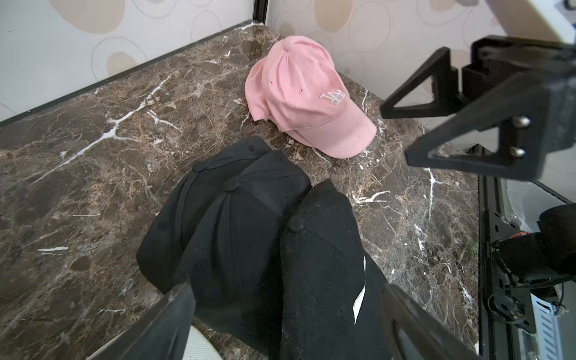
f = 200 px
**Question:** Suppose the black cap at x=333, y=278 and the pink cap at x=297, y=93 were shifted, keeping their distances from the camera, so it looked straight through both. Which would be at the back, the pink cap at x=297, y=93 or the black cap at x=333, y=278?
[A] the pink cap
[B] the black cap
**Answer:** [A]

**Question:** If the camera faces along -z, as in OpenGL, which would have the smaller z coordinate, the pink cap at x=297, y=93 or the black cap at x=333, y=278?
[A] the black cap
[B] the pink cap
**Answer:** [B]

